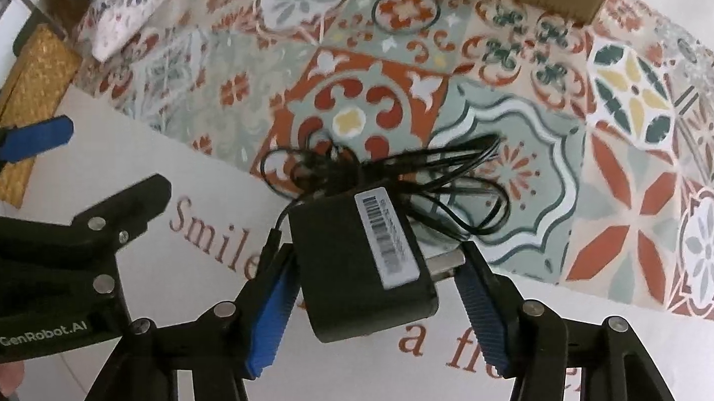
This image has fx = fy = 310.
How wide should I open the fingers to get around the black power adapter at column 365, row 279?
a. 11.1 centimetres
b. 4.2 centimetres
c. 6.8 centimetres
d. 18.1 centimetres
b
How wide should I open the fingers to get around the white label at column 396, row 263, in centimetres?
1.2 centimetres
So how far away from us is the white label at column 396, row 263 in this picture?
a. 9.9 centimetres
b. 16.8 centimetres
a
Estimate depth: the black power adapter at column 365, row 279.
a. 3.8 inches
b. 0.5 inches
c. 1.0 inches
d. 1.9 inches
a
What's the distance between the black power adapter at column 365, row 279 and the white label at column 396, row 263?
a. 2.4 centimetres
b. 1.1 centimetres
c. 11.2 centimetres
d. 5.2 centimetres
b
